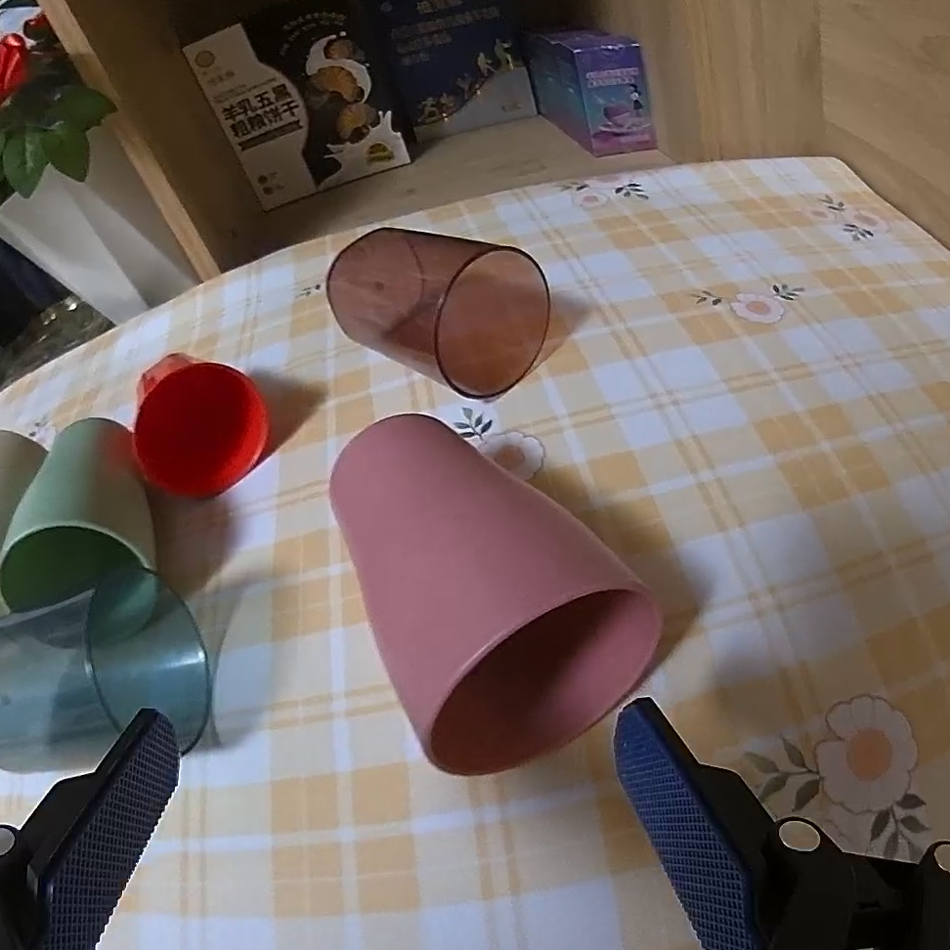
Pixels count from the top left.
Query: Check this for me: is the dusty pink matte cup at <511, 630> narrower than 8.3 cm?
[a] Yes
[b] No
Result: a
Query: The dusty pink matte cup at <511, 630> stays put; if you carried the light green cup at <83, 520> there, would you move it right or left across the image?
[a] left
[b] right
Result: b
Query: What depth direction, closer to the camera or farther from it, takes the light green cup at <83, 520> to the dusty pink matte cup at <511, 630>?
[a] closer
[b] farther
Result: a
